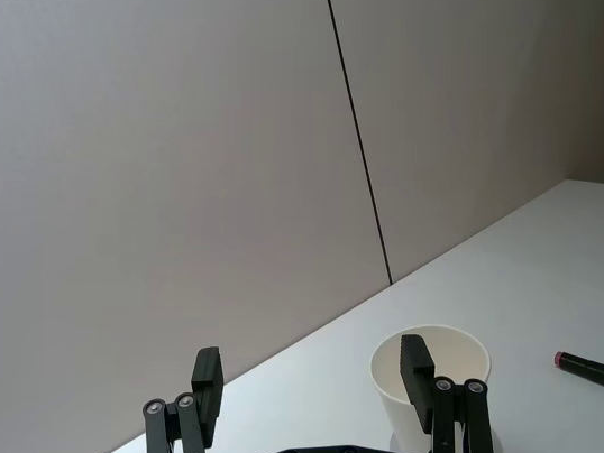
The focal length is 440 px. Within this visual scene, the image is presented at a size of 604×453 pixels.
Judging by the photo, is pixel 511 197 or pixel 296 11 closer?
pixel 296 11

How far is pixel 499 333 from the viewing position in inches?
20.76

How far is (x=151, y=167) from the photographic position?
1.572 ft

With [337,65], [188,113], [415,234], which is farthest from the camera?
[415,234]

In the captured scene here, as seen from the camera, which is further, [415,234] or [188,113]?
[415,234]

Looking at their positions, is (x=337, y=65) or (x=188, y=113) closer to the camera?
(x=188, y=113)

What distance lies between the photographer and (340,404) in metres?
0.485

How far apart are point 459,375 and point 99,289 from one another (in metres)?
0.377

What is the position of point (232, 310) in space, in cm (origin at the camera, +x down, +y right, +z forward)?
(10.9, -9.1, 58.0)

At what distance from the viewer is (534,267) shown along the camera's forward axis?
0.625 m

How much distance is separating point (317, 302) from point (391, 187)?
203 mm

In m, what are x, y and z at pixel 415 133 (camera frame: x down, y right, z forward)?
(-0.140, 0.171, 0.666)

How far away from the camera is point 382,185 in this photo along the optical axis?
65.7cm

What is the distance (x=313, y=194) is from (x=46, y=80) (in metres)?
0.336

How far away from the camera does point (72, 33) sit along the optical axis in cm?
40.9

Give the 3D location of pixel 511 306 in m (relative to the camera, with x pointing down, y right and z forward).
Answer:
(0.101, 0.264, 0.564)

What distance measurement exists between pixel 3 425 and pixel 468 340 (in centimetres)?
48.1

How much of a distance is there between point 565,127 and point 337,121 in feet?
1.748

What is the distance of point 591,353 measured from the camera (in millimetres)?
472

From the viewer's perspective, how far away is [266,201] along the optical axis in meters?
0.566

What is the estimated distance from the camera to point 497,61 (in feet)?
2.346

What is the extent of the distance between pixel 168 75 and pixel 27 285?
0.863 feet

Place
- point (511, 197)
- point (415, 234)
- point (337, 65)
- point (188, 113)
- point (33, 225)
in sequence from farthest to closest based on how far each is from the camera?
point (511, 197) > point (415, 234) > point (337, 65) > point (188, 113) > point (33, 225)
